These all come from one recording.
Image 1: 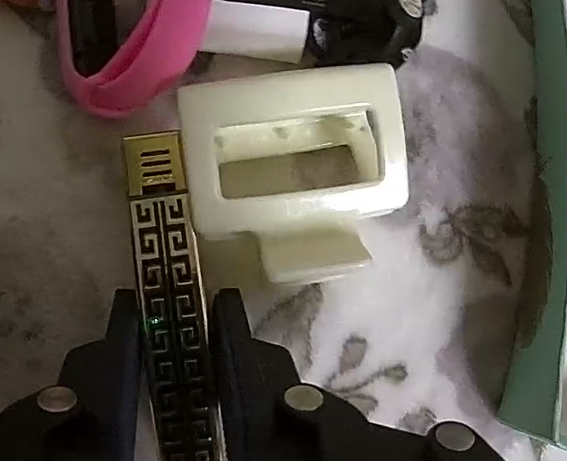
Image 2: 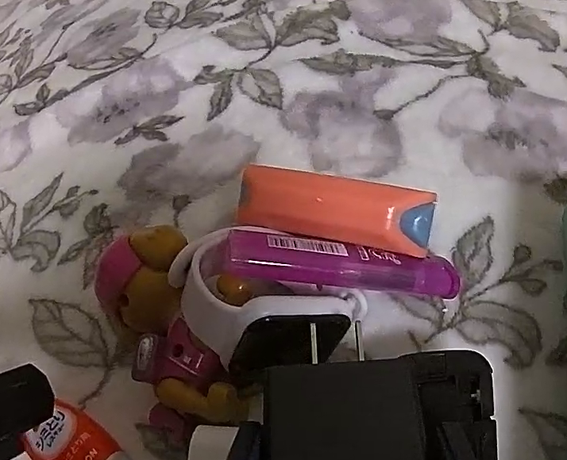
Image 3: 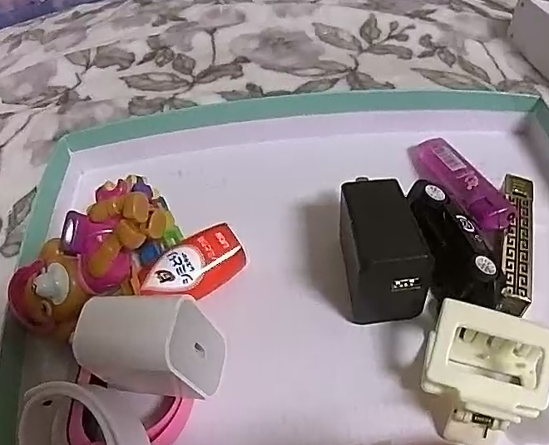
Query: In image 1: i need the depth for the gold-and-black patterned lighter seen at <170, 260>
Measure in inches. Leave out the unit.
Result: 4.3
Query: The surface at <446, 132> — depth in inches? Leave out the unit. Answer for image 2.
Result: 8.3
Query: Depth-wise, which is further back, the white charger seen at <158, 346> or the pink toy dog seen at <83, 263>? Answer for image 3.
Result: pink toy dog
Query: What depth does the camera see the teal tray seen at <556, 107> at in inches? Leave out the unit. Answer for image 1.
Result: 4.8
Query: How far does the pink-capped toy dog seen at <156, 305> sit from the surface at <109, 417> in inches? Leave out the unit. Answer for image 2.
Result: 2.0
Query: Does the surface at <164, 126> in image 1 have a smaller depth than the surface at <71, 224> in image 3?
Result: Yes.
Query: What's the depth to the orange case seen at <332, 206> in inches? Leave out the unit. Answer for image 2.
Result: 6.3
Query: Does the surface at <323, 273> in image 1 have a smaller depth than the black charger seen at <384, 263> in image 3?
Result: Yes.
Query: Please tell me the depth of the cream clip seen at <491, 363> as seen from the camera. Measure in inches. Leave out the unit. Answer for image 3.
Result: 7.0
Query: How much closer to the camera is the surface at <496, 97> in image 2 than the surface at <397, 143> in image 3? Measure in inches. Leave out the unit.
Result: 3.2
